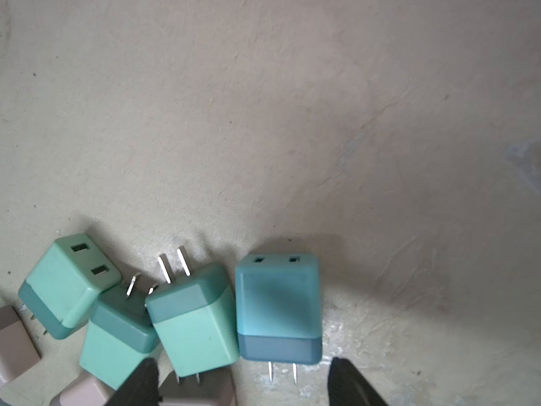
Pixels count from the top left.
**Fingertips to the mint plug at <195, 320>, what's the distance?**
0.057 m

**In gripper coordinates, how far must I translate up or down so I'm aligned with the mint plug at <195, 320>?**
down by 0.022 m

